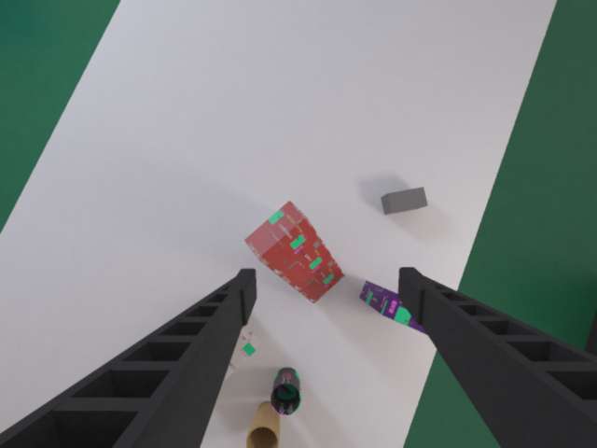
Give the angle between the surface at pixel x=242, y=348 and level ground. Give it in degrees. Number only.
0
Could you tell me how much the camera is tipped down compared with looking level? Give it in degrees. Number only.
84
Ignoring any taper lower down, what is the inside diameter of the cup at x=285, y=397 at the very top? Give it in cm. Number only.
4
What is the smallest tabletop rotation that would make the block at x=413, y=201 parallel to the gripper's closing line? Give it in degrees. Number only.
10
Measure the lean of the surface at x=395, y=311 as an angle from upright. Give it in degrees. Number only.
90
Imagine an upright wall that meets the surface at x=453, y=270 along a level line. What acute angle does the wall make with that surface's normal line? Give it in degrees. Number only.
0
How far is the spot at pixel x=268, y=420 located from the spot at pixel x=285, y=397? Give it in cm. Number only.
5
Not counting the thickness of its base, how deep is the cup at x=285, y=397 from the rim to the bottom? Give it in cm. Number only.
6
